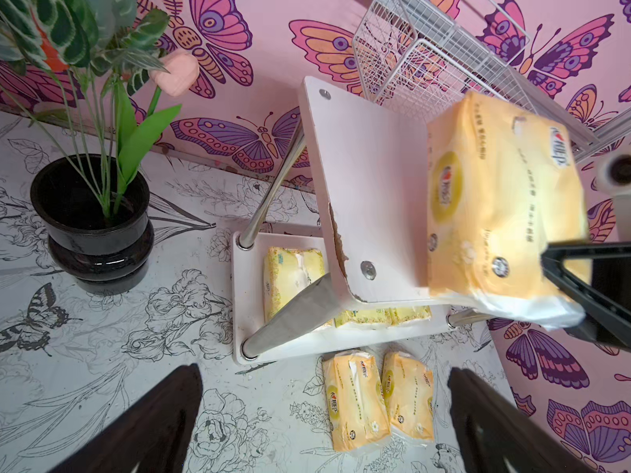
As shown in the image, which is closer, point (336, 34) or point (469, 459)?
point (469, 459)

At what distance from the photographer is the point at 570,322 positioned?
17.2 centimetres

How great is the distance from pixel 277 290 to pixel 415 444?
0.357 metres

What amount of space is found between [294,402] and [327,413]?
0.063 metres

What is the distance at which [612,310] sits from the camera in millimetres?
155

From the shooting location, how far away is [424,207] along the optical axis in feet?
0.748

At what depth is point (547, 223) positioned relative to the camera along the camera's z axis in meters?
0.173

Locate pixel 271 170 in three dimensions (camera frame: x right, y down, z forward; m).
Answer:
(-0.104, -0.148, 0.638)

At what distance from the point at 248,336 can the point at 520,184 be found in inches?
14.25

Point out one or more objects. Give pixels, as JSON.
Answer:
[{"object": "plant pot", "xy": [91, 229]}]

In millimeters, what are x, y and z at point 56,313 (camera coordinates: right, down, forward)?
(-338, 94, 364)

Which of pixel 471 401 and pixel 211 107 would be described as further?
pixel 211 107

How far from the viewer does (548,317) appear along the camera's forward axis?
16.8 cm

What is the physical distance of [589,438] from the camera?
57.0cm

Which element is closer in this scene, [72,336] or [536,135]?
[536,135]

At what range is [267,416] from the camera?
0.414 metres

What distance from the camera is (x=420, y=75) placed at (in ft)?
1.528

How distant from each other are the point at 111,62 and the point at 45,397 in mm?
362
